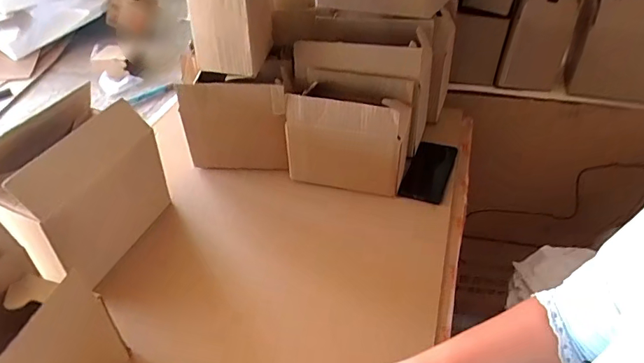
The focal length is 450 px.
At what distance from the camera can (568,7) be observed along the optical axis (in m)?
1.058

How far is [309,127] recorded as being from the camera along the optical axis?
77.5 cm

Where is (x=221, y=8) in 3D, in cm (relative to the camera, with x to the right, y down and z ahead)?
(-15.8, -27.2, 71.4)

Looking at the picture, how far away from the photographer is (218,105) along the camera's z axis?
779 mm

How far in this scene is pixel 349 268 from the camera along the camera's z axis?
0.747 m

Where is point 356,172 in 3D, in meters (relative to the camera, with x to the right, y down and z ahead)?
(0.061, -0.017, 0.803)

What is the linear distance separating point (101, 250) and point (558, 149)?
1077 millimetres

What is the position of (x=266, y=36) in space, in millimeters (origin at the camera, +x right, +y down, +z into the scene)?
(-135, -353, 1105)

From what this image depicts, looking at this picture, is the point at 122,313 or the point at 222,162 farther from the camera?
the point at 222,162

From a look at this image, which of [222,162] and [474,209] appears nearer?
[222,162]

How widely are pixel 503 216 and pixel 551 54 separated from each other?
44.8 cm

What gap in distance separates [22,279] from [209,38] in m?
0.457

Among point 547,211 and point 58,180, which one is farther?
point 547,211

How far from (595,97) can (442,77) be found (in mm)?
421

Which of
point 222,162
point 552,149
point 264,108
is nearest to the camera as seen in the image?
point 264,108

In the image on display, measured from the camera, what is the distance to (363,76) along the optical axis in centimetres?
78.5

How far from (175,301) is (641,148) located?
1195mm

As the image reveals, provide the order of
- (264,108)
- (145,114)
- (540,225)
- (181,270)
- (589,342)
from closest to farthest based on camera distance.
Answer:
1. (589,342)
2. (181,270)
3. (264,108)
4. (540,225)
5. (145,114)

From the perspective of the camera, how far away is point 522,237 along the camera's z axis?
1.313 meters

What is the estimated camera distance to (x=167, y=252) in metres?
0.697

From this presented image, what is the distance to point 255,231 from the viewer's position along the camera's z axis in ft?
2.493

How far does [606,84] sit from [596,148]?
0.609 ft

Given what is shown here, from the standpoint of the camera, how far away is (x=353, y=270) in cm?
74.6
